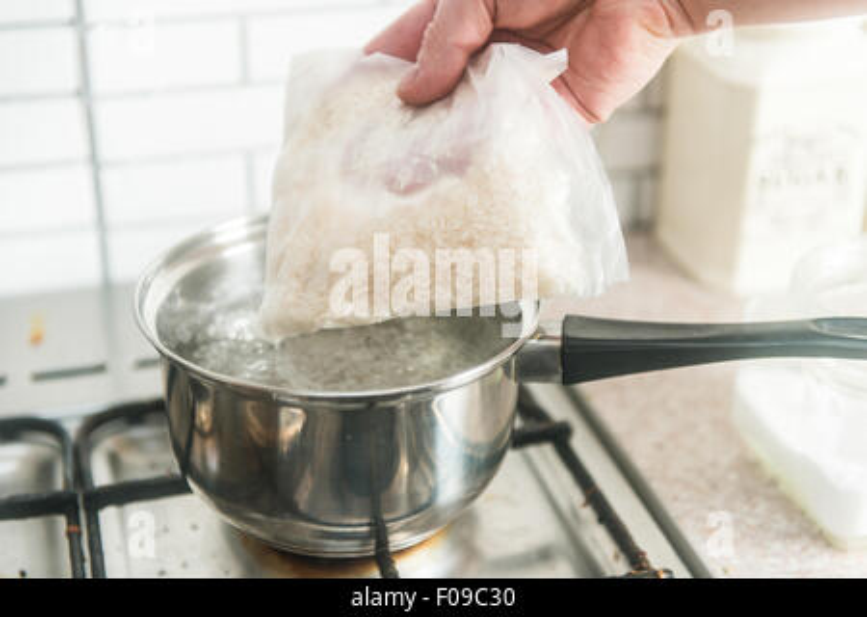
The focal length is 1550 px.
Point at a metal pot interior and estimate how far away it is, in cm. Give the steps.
Position in the image: (320, 361)
Opposite edges: (135, 299), (505, 361)
Size in the image = √((505 − 135)² + (361 − 299)²) = 375 px
Real size ≈ 15.2 cm
Distance = focal length × real size ÷ size in the image = 1550 × 15.2 ÷ 375 = 62.8 cm
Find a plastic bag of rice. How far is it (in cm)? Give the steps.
Position in the image: (432, 195)
Opposite edges: (270, 214), (605, 180)
Size in the image = √((605 − 270)² + (214 − 180)²) = 337 px
Real size ≈ 12.3 cm
Distance = focal length × real size ÷ size in the image = 1550 × 12.3 ÷ 337 = 56.6 cm
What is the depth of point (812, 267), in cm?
68.2
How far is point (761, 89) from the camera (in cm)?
73.2
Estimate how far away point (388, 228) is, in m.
0.559
